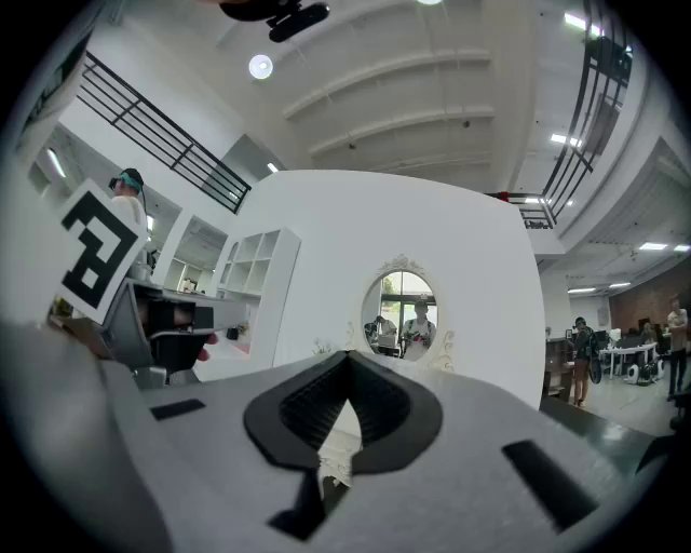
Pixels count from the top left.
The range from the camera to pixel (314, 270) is 5 ft.
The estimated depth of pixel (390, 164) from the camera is 15 ft.
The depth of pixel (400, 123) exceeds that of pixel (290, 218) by 5 ft.
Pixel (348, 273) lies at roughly 4 ft from the camera.
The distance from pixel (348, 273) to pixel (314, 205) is 3 ft.
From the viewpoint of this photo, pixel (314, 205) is 6 ft away.
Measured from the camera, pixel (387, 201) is 4 ft away.
